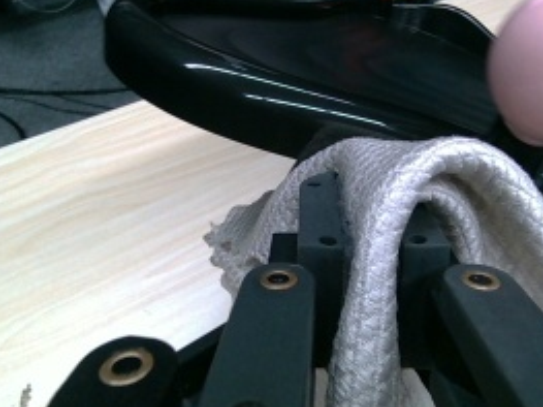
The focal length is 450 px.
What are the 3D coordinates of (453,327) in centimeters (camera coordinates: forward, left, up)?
(6.7, -2.8, -1.9)

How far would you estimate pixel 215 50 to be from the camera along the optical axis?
0.132 metres

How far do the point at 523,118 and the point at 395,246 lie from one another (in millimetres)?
39

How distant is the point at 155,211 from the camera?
0.368m

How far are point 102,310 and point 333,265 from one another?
0.922 feet

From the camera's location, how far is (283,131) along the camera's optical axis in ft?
0.408

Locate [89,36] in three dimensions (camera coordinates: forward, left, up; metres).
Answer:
(1.487, 0.584, 0.543)

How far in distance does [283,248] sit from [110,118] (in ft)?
1.243

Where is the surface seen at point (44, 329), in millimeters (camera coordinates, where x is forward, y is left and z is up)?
(319, 152, -85)

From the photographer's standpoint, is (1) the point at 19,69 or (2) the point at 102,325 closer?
(2) the point at 102,325

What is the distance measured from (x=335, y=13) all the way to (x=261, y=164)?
151 millimetres

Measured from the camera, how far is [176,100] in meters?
0.131

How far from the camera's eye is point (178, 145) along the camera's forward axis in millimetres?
407

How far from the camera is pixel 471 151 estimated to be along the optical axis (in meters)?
0.086

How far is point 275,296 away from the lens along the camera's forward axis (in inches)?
2.78

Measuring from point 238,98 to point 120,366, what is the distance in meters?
0.083

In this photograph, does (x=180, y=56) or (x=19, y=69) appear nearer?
(x=180, y=56)

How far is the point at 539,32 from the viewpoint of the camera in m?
0.078

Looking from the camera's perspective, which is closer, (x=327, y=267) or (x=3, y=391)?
(x=327, y=267)

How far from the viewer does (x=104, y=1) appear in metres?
1.509

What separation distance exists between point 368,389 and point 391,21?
0.303 metres

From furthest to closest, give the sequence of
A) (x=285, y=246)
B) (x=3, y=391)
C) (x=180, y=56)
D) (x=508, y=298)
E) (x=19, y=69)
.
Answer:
(x=19, y=69) > (x=3, y=391) > (x=180, y=56) > (x=285, y=246) > (x=508, y=298)

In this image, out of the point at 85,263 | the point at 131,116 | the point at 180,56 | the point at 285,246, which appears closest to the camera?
the point at 285,246
